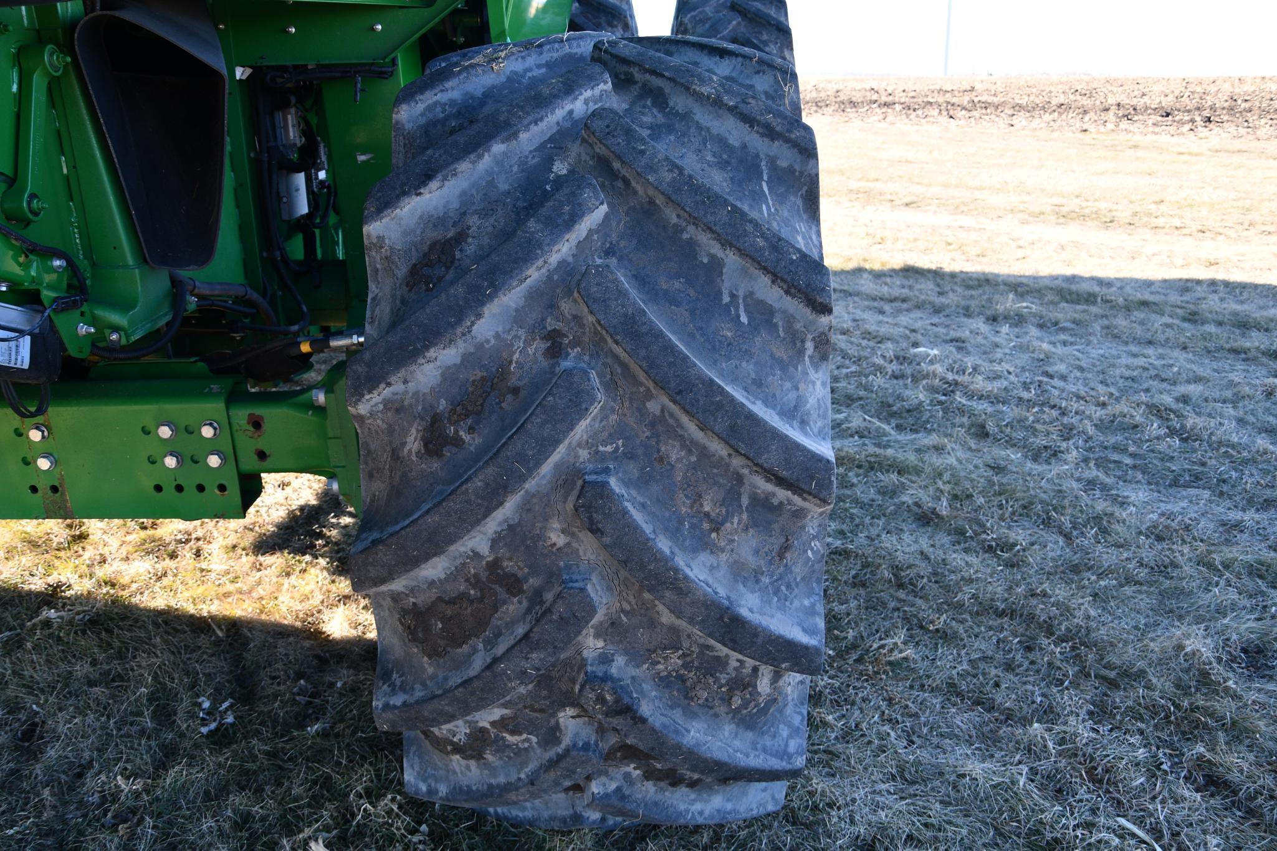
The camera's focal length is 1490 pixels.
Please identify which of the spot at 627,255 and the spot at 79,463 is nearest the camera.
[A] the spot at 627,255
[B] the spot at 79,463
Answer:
[A]
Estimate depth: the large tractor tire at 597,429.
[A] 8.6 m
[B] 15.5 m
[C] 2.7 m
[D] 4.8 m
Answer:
[C]
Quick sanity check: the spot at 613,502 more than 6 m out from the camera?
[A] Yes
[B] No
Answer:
[B]
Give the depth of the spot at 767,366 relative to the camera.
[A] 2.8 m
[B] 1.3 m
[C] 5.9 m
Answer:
[A]
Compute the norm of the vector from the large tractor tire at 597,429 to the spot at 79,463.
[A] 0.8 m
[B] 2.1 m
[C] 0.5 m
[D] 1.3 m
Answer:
[D]
